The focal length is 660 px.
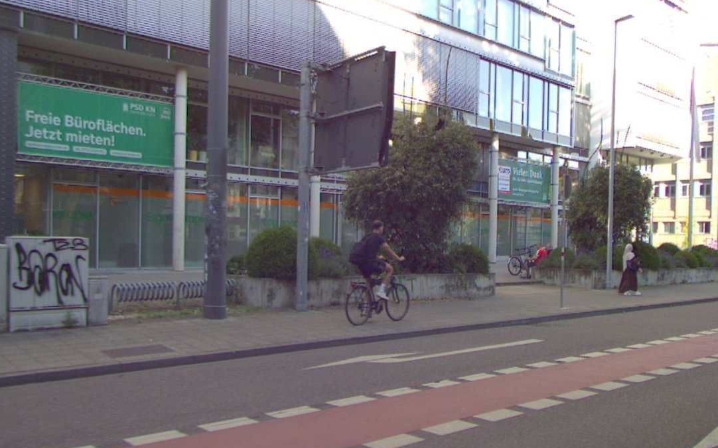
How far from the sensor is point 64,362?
26.2 feet

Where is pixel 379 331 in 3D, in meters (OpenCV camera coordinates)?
(0.34, 1.78, 11.22)

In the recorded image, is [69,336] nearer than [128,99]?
Yes

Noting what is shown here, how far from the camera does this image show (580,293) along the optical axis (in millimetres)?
19349

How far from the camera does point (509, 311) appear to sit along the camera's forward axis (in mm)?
14495

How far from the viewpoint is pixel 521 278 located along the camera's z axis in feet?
74.1

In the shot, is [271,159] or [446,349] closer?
[446,349]

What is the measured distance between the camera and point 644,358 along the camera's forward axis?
909 centimetres

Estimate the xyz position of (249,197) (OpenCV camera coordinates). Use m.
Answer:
(-3.99, -0.92, 23.99)

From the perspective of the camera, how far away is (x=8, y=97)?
17183 mm

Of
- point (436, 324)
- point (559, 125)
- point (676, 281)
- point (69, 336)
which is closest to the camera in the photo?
point (69, 336)

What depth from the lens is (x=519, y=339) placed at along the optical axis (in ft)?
36.4

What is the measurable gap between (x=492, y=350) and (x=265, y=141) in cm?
2217

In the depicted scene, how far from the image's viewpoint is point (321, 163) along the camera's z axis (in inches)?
534

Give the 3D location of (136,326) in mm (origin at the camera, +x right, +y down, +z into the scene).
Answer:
(-3559, 1585, 10436)

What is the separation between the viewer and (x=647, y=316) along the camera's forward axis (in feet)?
48.6

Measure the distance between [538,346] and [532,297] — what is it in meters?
7.26

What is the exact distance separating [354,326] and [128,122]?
1179cm

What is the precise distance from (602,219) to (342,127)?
1462 centimetres

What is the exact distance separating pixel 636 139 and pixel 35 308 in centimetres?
3602

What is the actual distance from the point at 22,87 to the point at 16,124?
98 centimetres

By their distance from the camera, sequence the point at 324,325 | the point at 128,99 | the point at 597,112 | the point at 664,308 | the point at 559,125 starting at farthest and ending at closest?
the point at 597,112 → the point at 559,125 → the point at 128,99 → the point at 664,308 → the point at 324,325
